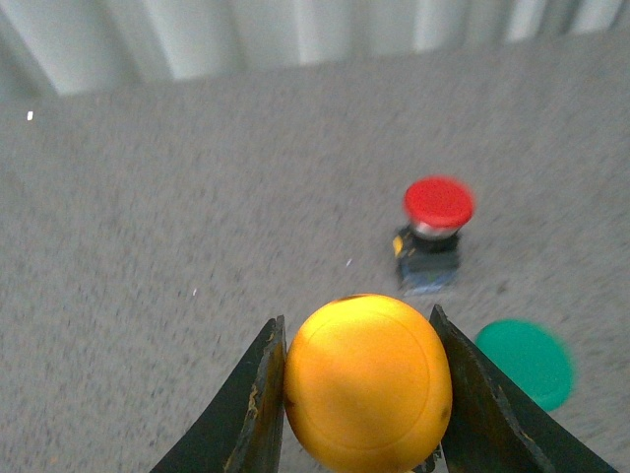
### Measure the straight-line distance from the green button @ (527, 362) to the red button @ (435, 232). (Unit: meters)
0.083 meters

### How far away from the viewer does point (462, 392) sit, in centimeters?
7.6 centimeters

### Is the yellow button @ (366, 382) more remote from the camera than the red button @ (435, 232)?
nope

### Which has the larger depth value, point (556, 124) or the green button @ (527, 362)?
point (556, 124)

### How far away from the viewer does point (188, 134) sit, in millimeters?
421 millimeters

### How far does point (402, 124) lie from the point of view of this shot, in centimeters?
39.2 centimeters

